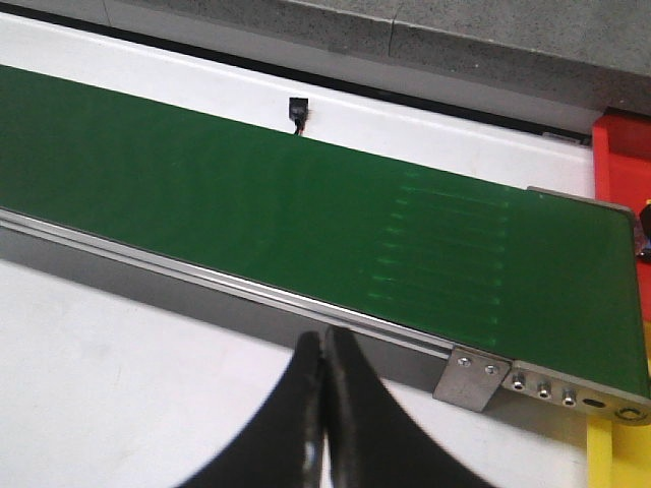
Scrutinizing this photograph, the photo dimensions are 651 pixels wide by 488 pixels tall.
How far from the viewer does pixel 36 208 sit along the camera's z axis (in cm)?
35.2

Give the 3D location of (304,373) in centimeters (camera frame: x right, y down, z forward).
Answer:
(-0.3, 2.6, 9.1)

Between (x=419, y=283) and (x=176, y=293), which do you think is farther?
(x=176, y=293)

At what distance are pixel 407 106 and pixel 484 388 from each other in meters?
0.350

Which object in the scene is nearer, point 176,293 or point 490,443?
point 490,443

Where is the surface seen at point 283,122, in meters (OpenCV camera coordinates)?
(-0.042, -0.118, 0.538)

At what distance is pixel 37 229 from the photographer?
0.350m

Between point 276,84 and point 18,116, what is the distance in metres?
0.268

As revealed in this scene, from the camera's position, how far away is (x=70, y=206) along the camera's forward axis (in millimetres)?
354

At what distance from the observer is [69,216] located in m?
0.349

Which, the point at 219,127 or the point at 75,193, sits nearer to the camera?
the point at 75,193

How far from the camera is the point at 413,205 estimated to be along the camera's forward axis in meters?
0.366

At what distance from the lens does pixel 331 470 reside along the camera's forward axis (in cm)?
9.5

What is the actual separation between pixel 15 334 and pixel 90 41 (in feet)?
1.356

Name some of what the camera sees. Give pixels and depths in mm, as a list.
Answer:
- long green belt [254,193]: 368 mm
- red tray [624,157]: 518 mm
- silver rail [202,273]: 325 mm

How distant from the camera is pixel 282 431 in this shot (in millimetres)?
74

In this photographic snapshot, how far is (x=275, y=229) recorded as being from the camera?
1.135ft

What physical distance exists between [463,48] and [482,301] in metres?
0.282
